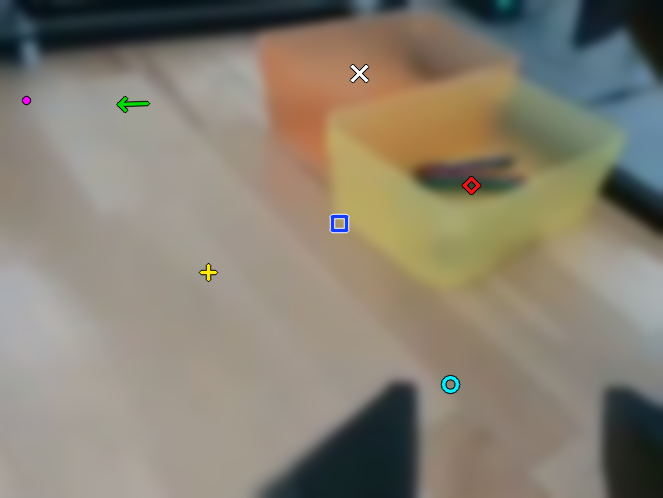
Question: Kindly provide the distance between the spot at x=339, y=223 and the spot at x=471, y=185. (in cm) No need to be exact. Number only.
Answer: 11

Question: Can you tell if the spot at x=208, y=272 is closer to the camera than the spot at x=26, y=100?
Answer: yes

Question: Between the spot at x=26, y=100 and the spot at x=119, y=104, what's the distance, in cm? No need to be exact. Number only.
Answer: 6

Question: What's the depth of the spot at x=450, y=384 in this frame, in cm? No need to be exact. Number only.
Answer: 35

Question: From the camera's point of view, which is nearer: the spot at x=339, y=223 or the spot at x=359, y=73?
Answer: spot at x=339, y=223

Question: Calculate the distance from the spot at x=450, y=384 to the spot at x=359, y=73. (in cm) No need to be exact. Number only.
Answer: 33

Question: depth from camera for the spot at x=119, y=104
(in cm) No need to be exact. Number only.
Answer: 58

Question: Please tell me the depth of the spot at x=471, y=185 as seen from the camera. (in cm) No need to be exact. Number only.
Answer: 51

